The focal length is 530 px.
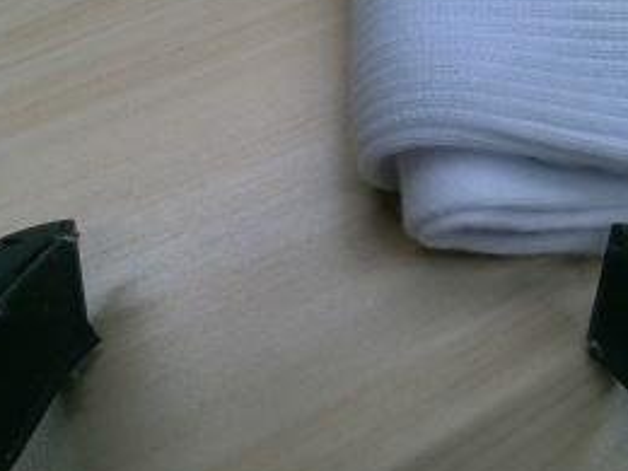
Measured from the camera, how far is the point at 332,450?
90 mm

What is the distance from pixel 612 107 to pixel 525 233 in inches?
0.96

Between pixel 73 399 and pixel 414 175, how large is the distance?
0.07 metres

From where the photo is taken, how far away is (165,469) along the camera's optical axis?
0.09 meters

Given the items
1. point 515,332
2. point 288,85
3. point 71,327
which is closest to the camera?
point 71,327

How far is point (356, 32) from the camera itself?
0.10 m

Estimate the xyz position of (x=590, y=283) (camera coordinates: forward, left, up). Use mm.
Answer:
(105, -54, -9)

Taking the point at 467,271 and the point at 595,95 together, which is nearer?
the point at 595,95

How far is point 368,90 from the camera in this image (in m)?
0.09

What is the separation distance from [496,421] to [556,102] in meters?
0.05

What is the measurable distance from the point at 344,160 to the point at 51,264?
0.06 m

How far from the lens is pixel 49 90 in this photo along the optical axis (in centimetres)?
11.9

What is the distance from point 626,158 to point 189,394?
0.08 metres

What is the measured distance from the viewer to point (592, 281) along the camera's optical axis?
10.5 centimetres

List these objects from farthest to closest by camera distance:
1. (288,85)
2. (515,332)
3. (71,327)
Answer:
(288,85)
(515,332)
(71,327)

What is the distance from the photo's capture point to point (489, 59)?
0.09 metres

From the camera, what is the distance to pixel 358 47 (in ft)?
0.33

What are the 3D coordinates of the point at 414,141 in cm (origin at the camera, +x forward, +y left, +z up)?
(8.6, -1.6, 1.5)

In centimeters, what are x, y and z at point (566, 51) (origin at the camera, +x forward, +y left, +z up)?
(8.5, -4.0, 3.0)

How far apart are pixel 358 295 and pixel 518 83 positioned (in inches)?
1.83

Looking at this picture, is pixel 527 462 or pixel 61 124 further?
pixel 61 124

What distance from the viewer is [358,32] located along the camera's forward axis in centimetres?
10.1

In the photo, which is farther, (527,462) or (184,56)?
(184,56)
